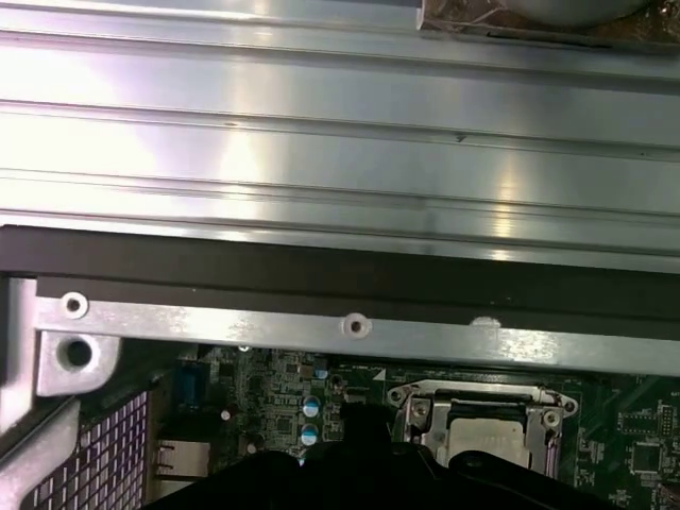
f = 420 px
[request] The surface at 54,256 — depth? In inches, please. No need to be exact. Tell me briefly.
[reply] The distance from the camera to the surface at 54,256 is 3 inches.
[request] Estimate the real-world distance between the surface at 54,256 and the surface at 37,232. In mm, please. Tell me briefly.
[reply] The surface at 54,256 and the surface at 37,232 sit about 5 millimeters from each other.
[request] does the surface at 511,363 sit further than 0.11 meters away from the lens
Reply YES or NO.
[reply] NO.
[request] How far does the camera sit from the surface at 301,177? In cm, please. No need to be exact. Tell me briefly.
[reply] Measured from the camera, the surface at 301,177 is 25 centimeters away.
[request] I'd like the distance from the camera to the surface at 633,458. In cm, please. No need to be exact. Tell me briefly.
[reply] The camera is separated from the surface at 633,458 by 23 centimeters.
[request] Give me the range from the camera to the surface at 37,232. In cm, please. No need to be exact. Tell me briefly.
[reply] The distance from the camera to the surface at 37,232 is 7 centimeters.
